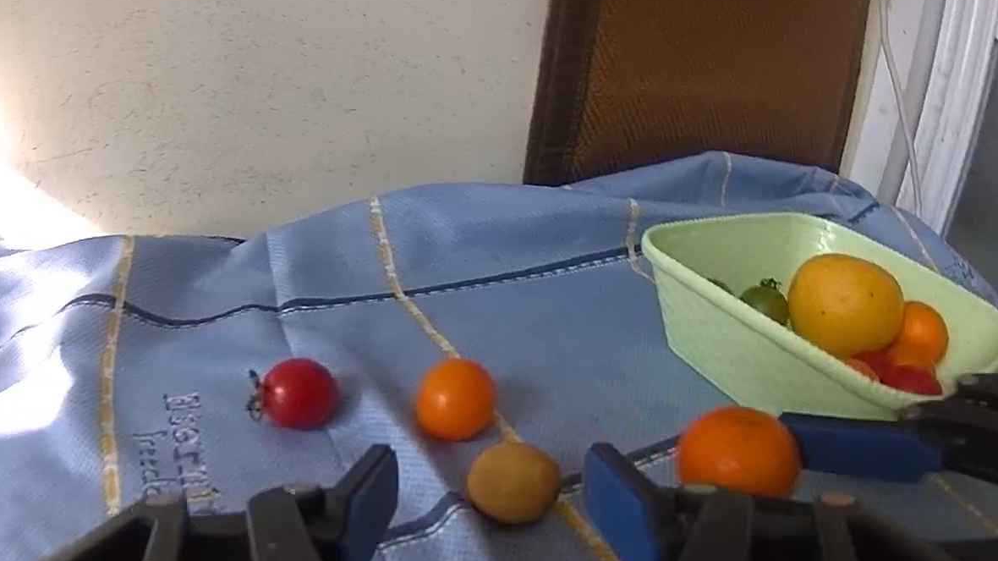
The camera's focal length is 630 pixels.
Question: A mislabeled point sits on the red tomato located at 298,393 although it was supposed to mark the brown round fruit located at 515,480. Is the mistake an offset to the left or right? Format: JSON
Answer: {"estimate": "left"}

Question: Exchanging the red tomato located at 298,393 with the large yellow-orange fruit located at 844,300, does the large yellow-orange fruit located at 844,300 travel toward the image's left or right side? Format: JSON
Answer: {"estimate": "left"}

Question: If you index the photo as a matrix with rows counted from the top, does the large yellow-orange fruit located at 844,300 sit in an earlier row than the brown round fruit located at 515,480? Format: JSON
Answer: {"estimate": "yes"}

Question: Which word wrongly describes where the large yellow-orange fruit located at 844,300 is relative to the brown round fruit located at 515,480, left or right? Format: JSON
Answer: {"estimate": "left"}

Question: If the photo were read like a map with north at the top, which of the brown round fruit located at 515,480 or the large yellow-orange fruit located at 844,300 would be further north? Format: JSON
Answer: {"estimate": "the large yellow-orange fruit"}

